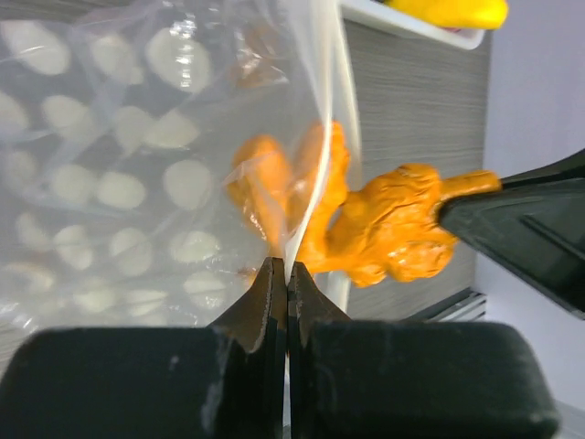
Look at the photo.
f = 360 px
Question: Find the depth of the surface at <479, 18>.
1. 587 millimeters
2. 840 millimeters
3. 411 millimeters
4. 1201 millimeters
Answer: 3

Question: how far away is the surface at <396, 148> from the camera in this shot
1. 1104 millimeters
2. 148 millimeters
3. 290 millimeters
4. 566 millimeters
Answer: 4

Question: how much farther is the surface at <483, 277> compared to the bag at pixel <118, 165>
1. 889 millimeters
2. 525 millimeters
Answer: 2

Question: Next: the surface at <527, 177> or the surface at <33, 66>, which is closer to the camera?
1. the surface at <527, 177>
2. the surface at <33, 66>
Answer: 1

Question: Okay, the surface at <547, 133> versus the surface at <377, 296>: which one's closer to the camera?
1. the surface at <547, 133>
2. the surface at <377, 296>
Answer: 2

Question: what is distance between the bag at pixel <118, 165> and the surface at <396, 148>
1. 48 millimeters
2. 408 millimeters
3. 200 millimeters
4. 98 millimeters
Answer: 2

